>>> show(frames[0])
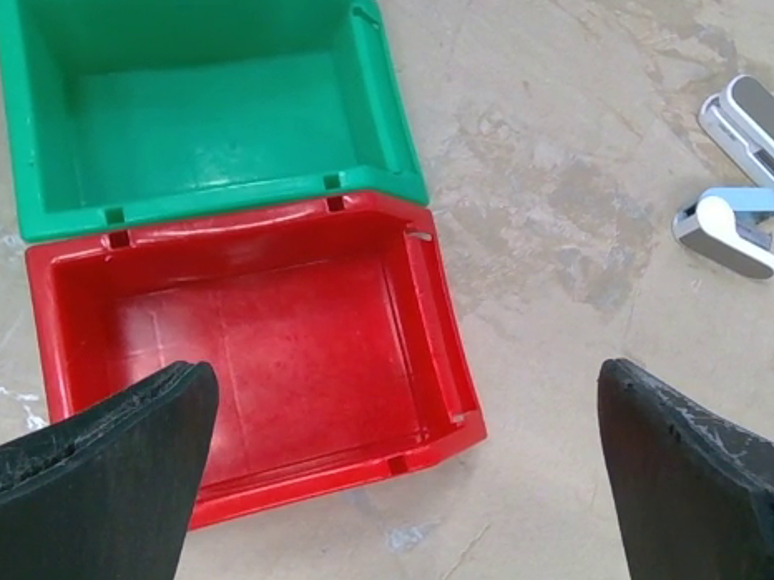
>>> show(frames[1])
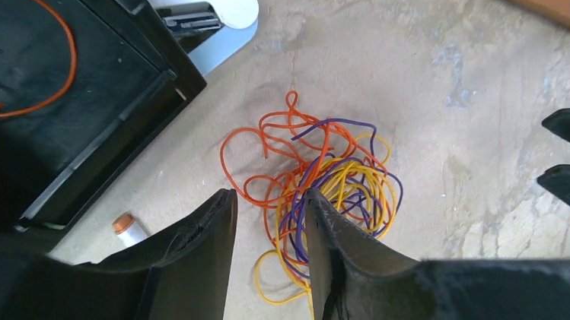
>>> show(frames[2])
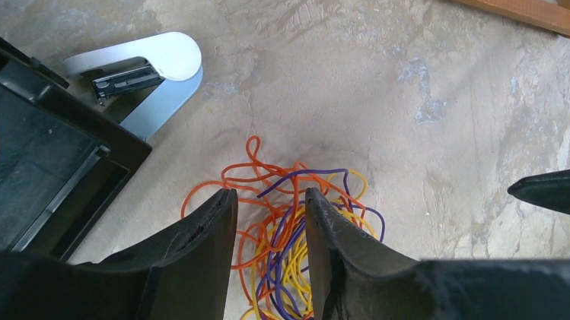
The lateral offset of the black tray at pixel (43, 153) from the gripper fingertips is 0.119 m to the left.
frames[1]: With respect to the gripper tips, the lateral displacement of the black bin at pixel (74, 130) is 0.116 m to the left.
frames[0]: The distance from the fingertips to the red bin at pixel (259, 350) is 0.229 m.
